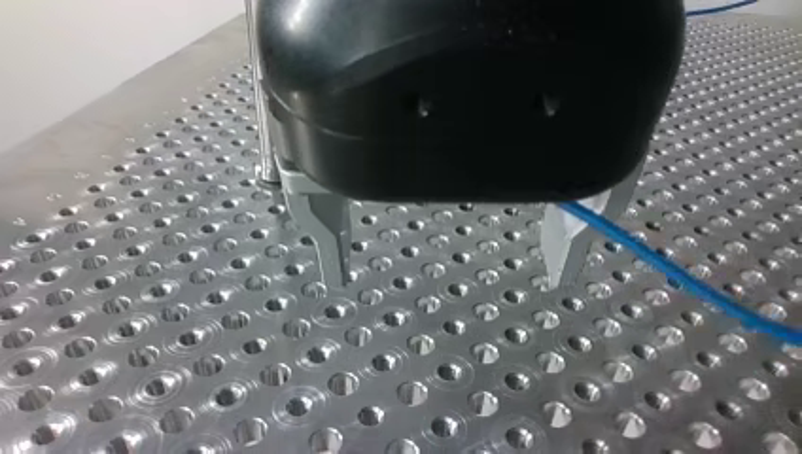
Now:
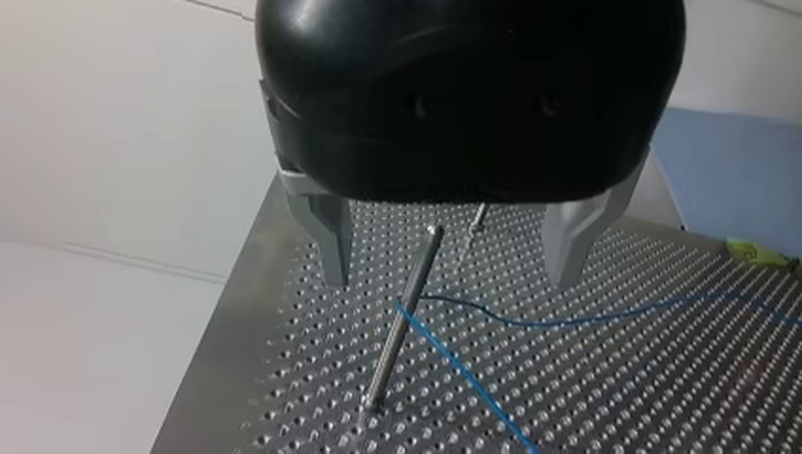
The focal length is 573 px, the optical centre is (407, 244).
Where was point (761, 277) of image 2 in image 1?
out of view
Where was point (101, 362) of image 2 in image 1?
hidden
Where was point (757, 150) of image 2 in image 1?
out of view
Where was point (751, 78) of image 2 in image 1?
out of view
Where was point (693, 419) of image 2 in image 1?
out of view
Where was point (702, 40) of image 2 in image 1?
out of view
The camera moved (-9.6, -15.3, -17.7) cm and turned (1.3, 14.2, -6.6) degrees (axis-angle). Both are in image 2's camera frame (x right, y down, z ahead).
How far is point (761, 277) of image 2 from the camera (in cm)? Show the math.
Same point in image 1: out of view, so can't triangulate
Depth ≈ 82.9 cm
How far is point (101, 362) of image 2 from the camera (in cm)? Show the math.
Same point in image 1: hidden, so can't triangulate
Depth ≈ 120.4 cm
